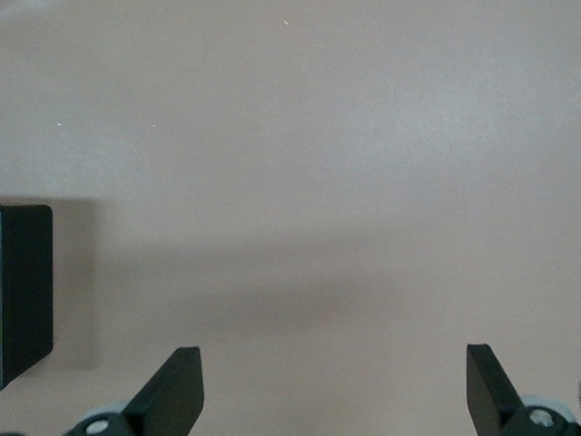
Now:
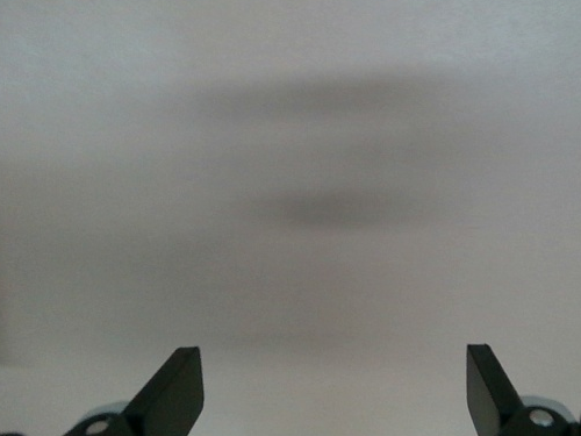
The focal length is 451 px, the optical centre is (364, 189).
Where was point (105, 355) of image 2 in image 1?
[178, 343]
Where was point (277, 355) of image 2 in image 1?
[315, 323]
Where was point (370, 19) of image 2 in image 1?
[371, 90]
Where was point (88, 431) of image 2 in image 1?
on the gripper
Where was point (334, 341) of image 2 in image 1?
[356, 305]
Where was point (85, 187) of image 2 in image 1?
[178, 209]
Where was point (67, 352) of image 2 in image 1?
[147, 346]
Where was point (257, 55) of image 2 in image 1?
[303, 114]
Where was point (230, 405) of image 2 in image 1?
[278, 373]
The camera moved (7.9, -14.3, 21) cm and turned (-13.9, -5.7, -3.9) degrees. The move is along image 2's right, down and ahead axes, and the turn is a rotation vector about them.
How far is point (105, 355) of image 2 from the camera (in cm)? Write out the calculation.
In image 1: (178, 343)
Lens distortion: small
With the camera's turn undone = (178, 343) rotated by (13.9, 5.7, 3.9) degrees = (230, 215)
Parallax in y = 215 - 355 = -140 px
Pixels from centre = 215 - 189 = 26 px
Depth = (focal length * move down - pixels from centre * move ahead) / parallax = (451 * (-14.3) - 26 * 21) / (-140) = (-6449.3 - 546) / (-140) = -6995.3 / (-140) = 50.0 cm
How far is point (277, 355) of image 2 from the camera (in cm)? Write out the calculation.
In image 1: (315, 323)
Lens distortion: small
With the camera's turn undone = (315, 323) rotated by (13.9, 5.7, 3.9) degrees = (356, 207)
Parallax in y = 207 - 355 = -148 px
Pixels from centre = 207 - 189 = 18 px
Depth = (focal length * move down - pixels from centre * move ahead) / parallax = (451 * (-14.3) - 18 * 21) / (-148) = (-6449.3 - 378) / (-148) = -6827.3 / (-148) = 46.1 cm
